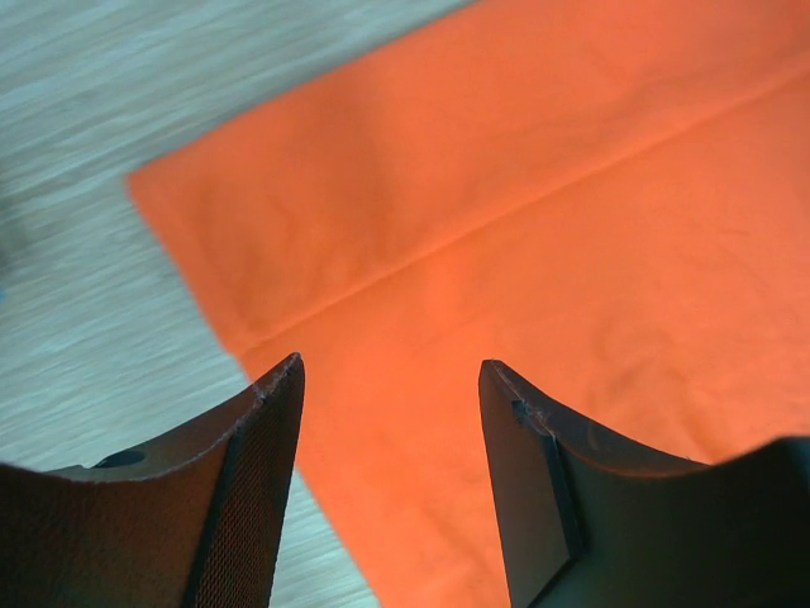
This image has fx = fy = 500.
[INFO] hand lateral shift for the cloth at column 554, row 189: Right by 3 inches.
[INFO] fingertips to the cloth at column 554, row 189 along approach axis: 5 inches.
